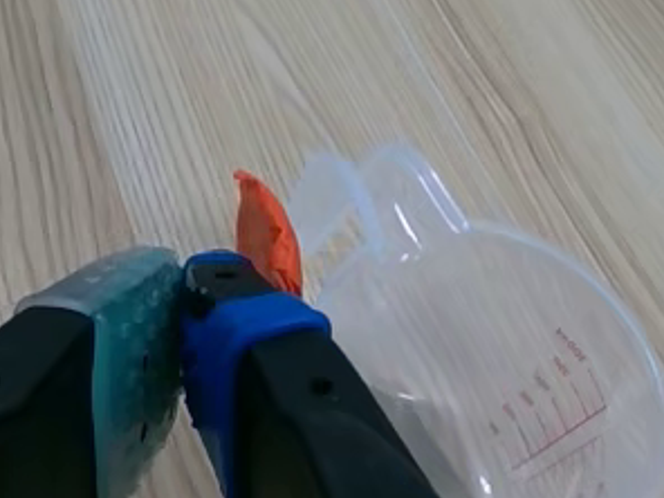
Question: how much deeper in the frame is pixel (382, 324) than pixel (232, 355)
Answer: 0.197m

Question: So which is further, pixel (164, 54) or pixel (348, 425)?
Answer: pixel (164, 54)

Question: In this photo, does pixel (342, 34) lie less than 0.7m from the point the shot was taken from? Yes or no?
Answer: yes

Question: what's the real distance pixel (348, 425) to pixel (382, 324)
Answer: 0.216m

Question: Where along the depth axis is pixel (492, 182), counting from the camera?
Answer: 0.372m

